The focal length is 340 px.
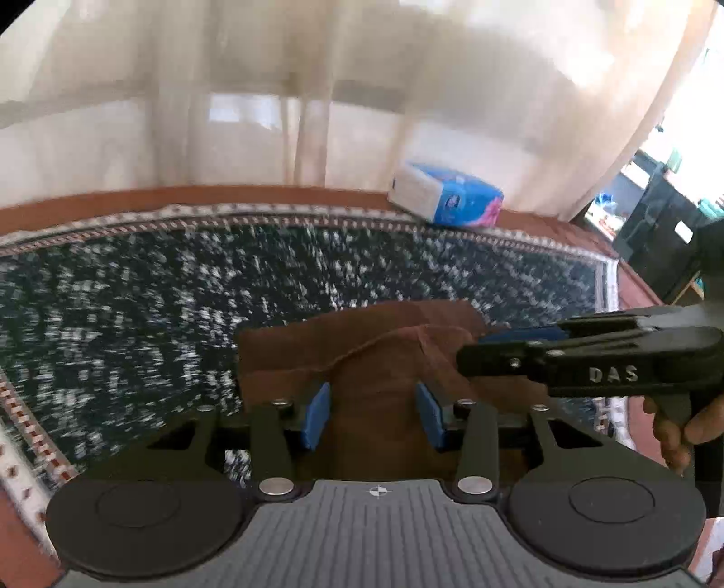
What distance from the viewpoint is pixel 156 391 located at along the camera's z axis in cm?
17.3

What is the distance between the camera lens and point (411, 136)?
1.453ft

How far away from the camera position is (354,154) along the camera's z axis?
1.429ft

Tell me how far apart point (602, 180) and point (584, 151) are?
0.341 ft

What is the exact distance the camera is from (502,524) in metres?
0.047

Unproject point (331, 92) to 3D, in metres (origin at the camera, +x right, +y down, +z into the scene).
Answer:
(-0.051, -0.266, 0.355)

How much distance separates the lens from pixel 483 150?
0.496 m

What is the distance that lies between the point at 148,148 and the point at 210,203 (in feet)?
0.390

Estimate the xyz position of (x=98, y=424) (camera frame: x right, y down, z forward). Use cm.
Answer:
(-16.5, 7.1, 14.2)

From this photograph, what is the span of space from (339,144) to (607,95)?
51.5cm

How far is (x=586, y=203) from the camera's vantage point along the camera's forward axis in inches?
25.06

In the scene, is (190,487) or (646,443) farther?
(646,443)

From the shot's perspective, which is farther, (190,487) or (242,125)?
(242,125)

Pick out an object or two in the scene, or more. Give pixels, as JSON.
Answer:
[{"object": "brown garment", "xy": [357, 348]}]

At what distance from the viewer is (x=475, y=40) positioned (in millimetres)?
338

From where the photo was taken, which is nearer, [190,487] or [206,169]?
[190,487]

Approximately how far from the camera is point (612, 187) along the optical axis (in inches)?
60.02

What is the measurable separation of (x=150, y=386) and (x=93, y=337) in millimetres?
65
